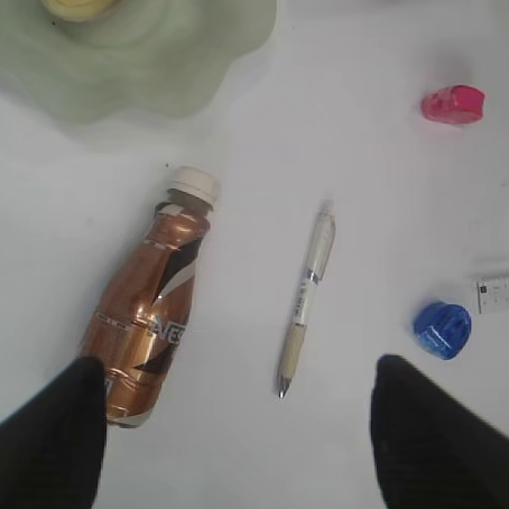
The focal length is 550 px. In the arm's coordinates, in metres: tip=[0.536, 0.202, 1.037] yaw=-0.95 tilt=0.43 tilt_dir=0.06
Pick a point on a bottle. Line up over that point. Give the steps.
Bottle: pixel (137, 325)
Spot straight below the gripper: (149, 302)
Error right in the picture ≈ -0.008 m
Error up in the picture ≈ -0.014 m
Picture right, in the arm's axes = (cos(yaw), sin(yaw)) = (cos(-0.95), sin(-0.95)) = (0.582, -0.813)
Picture up, in the arm's axes = (-sin(yaw), cos(yaw)) = (0.813, 0.582)
Move = error right × picture right + error up × picture up = -0.008 × (0.582, -0.813) + (-0.014) × (0.813, 0.582) = (-0.016, -0.002) m
New position = tip + move = (0.536, 0.202) + (-0.016, -0.002) = (0.520, 0.200) m
Length of the move = √((-0.016)² + (-0.002)²) = 0.016 m
Already lined up (within 0.02 m)? 0.016 < 0.02, so yes
